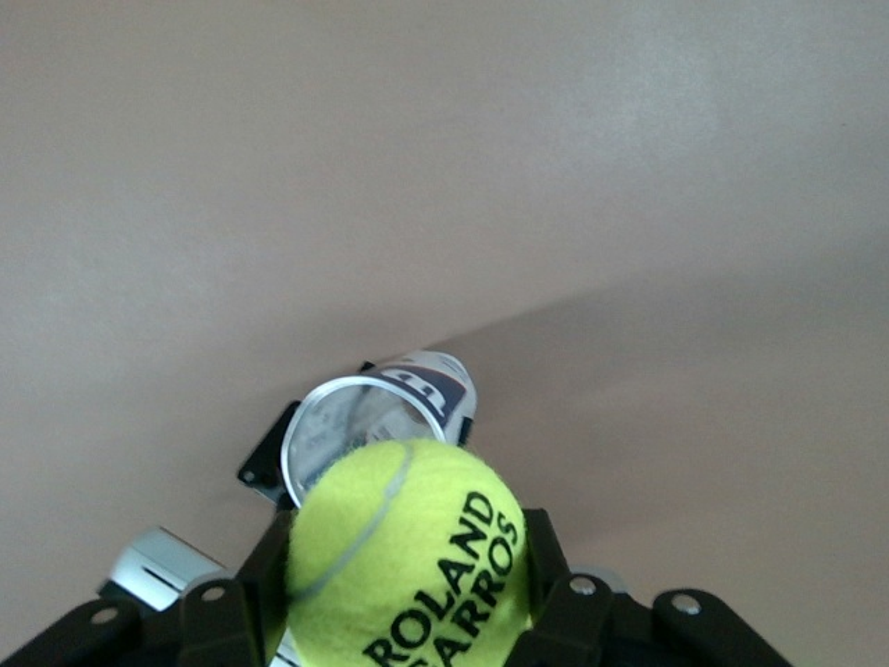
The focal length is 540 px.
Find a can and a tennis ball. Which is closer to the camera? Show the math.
Can: pixel (418, 395), depth ≈ 26.3 cm
Tennis ball: pixel (409, 556), depth ≈ 11.5 cm
Depths: 11.5 < 26.3
Closer to the camera: tennis ball
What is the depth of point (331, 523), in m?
0.126
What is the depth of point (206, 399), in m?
0.463
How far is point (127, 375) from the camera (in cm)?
46.4
